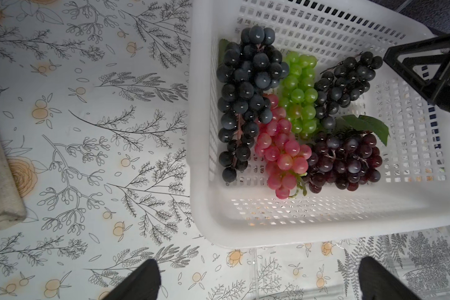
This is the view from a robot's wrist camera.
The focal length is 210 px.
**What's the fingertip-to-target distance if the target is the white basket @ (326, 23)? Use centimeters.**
29.7cm

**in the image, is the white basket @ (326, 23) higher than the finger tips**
yes

